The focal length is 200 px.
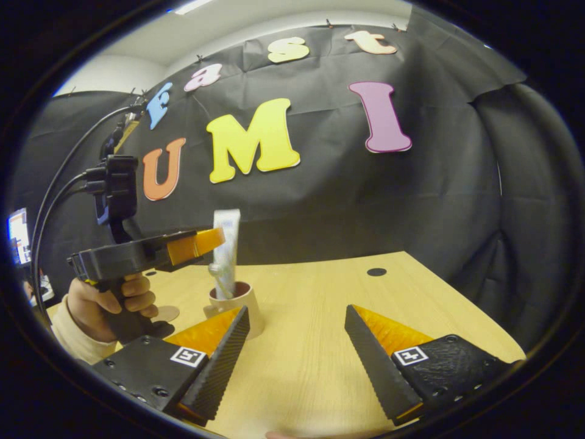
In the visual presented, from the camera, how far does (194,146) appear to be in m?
0.696

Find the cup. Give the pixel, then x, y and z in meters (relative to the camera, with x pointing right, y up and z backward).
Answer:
(236, 303), at (-0.088, -0.145, -0.266)

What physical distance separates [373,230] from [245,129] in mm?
609

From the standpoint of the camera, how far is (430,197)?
1.676 ft

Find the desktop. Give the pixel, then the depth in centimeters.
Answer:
(321, 317), 32.2 centimeters

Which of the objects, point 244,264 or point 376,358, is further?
point 244,264

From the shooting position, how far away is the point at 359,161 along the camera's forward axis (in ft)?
1.792

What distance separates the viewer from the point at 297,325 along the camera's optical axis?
1.005ft

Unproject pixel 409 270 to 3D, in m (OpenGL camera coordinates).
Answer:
(0.309, -0.152, -0.436)

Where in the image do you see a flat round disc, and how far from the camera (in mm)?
(169,313), 350 mm

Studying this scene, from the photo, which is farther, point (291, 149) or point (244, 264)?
point (244, 264)

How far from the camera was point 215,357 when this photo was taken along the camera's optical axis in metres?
0.067

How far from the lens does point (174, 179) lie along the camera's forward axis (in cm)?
72.1

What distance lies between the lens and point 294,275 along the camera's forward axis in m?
0.552

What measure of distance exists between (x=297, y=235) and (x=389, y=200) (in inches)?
12.86

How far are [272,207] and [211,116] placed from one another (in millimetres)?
539

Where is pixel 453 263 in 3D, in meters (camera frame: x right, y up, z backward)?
(0.586, -0.179, -0.517)

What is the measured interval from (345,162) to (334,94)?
11.91 inches

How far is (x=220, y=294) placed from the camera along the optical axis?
0.893ft
